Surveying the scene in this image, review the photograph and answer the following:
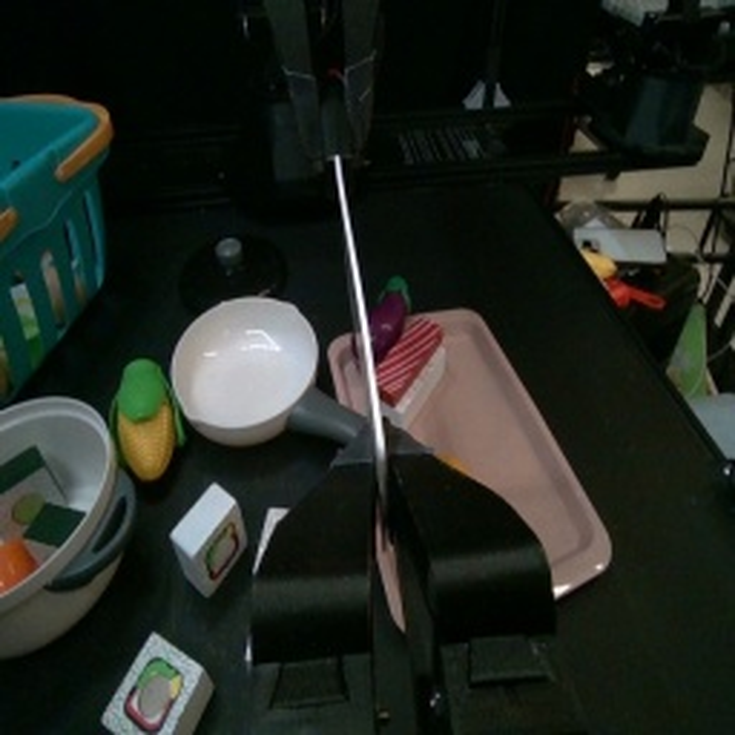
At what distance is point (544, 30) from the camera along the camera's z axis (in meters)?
0.770

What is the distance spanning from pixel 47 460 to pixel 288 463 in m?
0.168

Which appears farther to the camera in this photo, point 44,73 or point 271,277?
point 44,73

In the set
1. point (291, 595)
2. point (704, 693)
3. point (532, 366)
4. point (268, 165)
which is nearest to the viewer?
point (291, 595)

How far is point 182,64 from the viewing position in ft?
2.317

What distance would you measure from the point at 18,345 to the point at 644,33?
80.5 centimetres

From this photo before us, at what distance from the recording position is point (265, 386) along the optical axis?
0.388m

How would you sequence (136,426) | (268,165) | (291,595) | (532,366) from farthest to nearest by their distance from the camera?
(268,165), (532,366), (136,426), (291,595)

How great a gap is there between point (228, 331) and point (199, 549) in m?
0.186

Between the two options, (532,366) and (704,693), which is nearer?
(704,693)

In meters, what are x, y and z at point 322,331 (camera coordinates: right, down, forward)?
(-0.045, -0.028, 0.444)

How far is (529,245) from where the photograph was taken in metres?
0.533

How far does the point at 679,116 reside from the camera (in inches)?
26.09

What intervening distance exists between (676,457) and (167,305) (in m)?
0.477

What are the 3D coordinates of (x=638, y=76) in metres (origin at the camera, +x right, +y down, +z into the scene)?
(0.399, -0.326, 0.658)

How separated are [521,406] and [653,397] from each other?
0.395ft

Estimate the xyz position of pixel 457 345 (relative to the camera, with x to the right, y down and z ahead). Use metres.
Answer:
(0.085, -0.017, 0.429)

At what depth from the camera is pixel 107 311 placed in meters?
0.464

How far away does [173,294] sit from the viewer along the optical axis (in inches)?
18.87

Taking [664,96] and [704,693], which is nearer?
[704,693]

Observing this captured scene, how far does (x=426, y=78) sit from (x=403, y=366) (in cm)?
57.3

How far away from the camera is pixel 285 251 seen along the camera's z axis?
0.528 m

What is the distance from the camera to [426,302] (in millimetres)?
472
